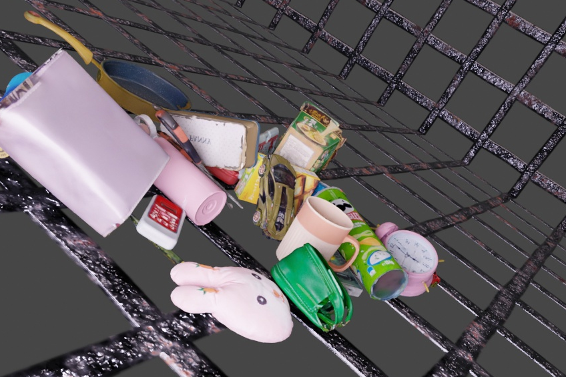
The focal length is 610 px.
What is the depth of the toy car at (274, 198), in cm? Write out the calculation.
Opposite edges: (285, 158), (270, 238)
Physical size across the line of sight ≈ 13.7 cm
Apparent size = √((285 − 270)² + (238 − 158)²) = 81 px
Distance from the camera = focal length × physical size ÷ apparent size = 610 × 13.7 ÷ 81 = 103.2 cm
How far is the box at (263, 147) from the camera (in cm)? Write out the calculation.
Opposite edges: (208, 172), (279, 129)
Physical size across the line of sight ≈ 16.1 cm
Apparent size = √((279 − 208)² + (172 − 129)²) = 83 px
Distance from the camera = focal length × physical size ÷ apparent size = 610 × 16.1 ÷ 83 = 118.3 cm
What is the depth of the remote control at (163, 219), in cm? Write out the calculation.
Opposite edges: (174, 203), (152, 241)
Physical size across the line of sight ≈ 6.1 cm
Apparent size = √((174 − 152)² + (241 − 203)²) = 44 px
Distance from the camera = focal length × physical size ÷ apparent size = 610 × 6.1 ÷ 44 = 84.6 cm
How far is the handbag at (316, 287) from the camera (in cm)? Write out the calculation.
Opposite edges: (288, 254), (344, 325)
Physical size across the line of sight ≈ 12.4 cm
Apparent size = √((344 − 288)² + (325 − 254)²) = 90 px
Distance from the camera = focal length × physical size ÷ apparent size = 610 × 12.4 ÷ 90 = 84.0 cm
